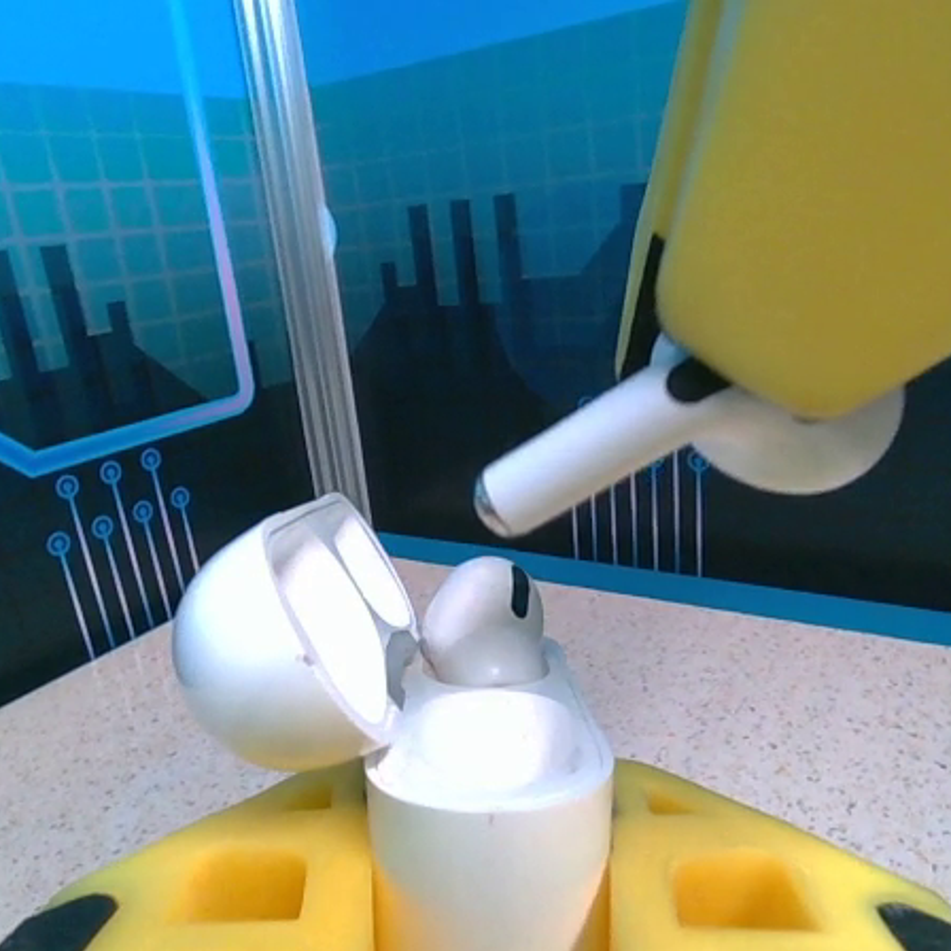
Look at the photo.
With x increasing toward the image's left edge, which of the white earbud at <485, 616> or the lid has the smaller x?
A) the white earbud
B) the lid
A

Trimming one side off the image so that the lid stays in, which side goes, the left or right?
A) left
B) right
B

